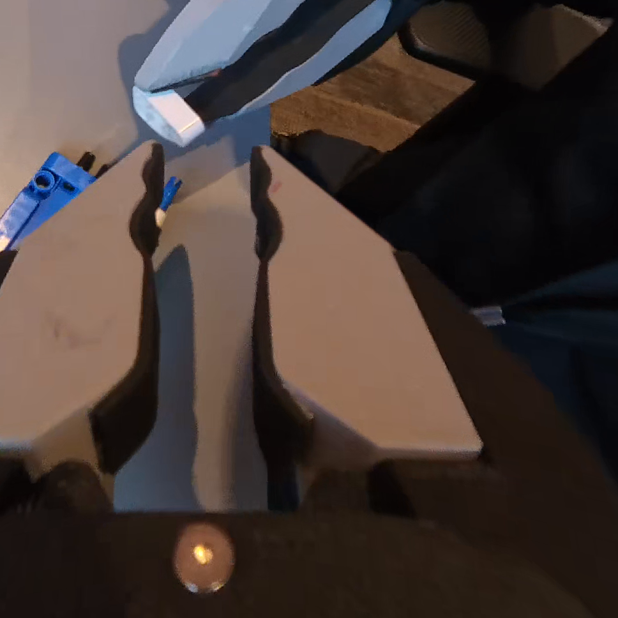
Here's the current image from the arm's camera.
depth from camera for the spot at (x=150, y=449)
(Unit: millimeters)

183 mm

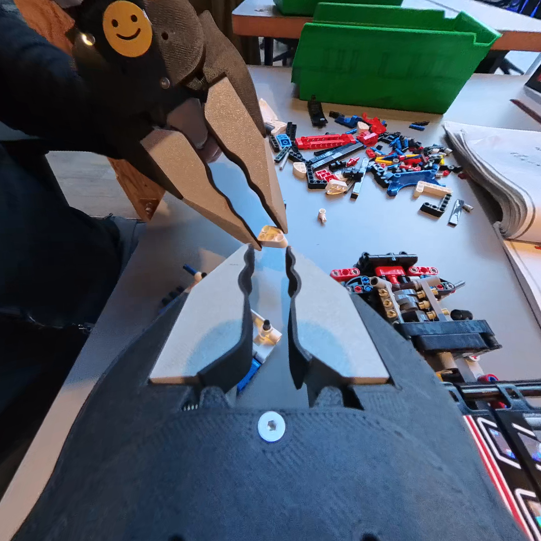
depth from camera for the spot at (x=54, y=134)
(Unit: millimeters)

245 mm

